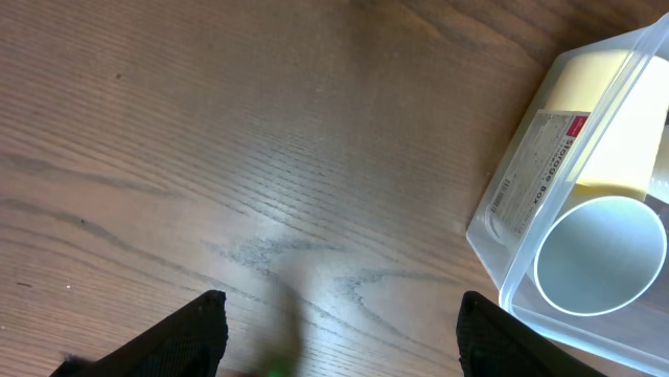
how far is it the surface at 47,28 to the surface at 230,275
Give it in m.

0.23

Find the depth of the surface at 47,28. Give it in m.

0.25

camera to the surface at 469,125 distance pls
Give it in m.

0.26

